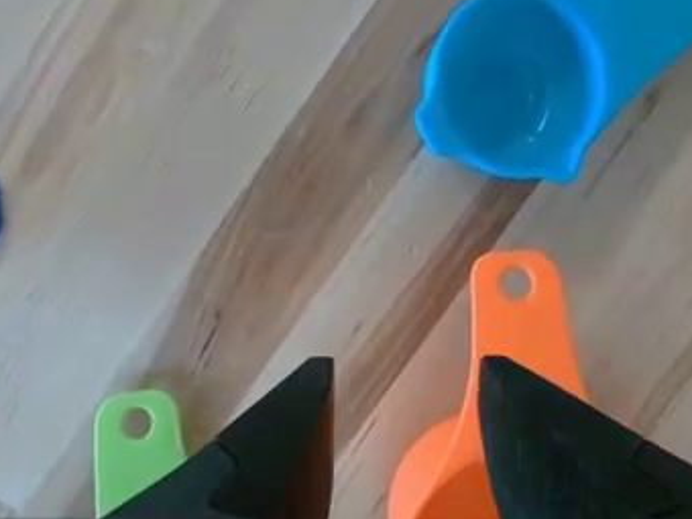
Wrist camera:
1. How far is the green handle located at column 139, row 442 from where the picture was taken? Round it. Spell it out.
Nine inches.
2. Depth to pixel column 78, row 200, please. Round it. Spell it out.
Nine inches.
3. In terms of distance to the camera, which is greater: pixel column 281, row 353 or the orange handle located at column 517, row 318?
Pixel column 281, row 353.
